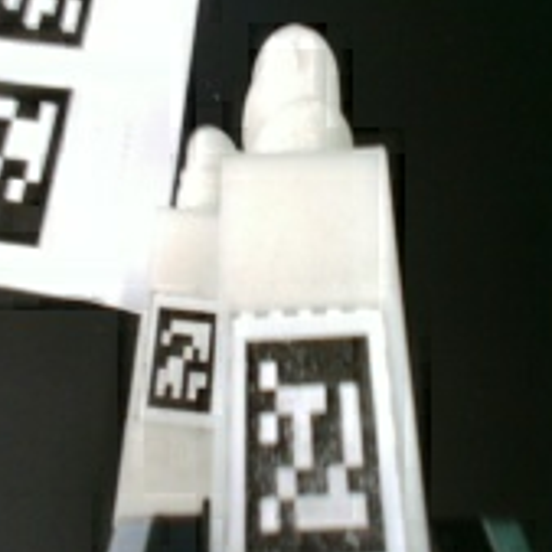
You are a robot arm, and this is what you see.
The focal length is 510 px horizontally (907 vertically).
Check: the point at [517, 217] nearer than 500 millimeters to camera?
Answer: Yep
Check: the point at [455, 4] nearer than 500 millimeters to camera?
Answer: Yep
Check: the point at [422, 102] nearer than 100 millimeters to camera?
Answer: Nope
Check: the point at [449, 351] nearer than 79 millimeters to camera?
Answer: Nope
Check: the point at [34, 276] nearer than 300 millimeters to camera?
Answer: Yep
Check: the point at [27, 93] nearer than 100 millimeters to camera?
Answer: Nope
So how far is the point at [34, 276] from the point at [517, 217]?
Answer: ~179 millimeters
